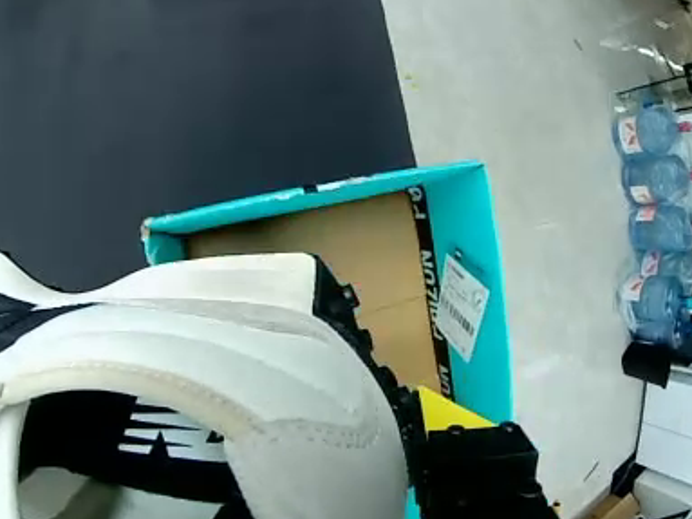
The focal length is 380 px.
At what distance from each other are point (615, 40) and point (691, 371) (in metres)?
2.330

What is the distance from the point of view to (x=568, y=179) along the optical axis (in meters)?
1.590

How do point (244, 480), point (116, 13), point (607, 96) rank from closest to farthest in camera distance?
point (244, 480), point (116, 13), point (607, 96)

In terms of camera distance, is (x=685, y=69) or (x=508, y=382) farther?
(x=685, y=69)

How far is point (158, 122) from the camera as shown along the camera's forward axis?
370mm

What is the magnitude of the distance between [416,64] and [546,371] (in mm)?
1509

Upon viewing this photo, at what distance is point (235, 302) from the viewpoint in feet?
0.324

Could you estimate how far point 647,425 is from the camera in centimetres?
193.0

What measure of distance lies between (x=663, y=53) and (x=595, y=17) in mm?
1194

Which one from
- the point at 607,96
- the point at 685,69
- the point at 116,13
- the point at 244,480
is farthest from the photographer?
the point at 607,96

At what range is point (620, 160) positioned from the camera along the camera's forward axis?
68.60 inches

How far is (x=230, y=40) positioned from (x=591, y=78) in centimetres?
213.5

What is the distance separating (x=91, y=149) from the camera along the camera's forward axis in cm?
34.6

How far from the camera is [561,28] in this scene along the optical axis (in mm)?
1578

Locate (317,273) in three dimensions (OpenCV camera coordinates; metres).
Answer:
(-0.010, 0.005, 0.124)

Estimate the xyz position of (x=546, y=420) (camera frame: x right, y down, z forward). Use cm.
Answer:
(100.1, 83.8, 162.1)

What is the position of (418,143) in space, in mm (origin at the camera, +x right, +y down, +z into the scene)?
(260, -424, 1329)

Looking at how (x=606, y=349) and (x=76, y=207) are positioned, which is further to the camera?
(x=606, y=349)

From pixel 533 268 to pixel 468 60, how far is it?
955 mm

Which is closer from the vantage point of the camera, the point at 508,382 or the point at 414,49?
the point at 508,382

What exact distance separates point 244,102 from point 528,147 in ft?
4.832

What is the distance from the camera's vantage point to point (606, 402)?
1807 mm

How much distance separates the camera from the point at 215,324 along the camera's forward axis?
0.083m
